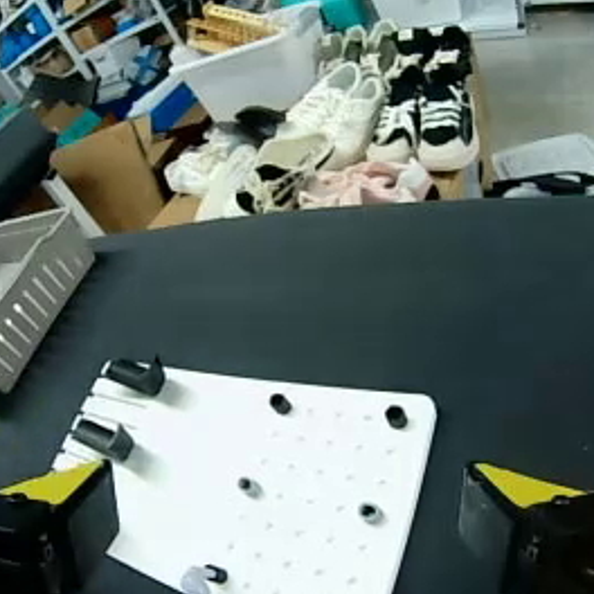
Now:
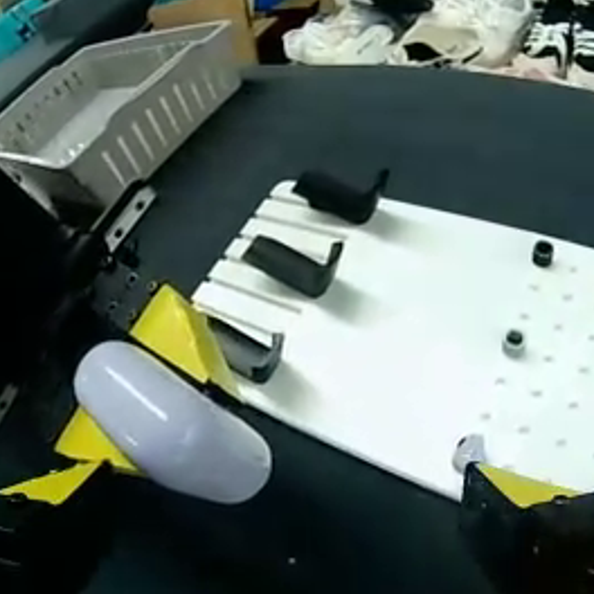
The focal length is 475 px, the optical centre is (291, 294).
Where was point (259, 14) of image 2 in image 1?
[159, 137]
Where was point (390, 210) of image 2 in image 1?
[176, 379]
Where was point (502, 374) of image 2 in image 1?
[243, 512]
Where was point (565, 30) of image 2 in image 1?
[411, 107]
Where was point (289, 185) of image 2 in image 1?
[108, 366]
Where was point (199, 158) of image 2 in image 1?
[61, 338]
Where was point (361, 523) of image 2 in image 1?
out of view
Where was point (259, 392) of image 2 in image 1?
hidden
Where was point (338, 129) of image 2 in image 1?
[155, 300]
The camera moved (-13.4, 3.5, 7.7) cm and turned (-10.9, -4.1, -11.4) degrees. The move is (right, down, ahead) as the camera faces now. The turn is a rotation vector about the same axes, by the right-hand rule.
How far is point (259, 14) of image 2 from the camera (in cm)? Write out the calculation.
In image 1: (159, 137)
Lens distortion: too large to triangulate
Depth by eye ≈ 182.0 cm
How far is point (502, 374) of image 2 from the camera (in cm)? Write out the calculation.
In image 1: (243, 512)
Lens distortion: too large to triangulate
Depth by eye ≈ 21.7 cm
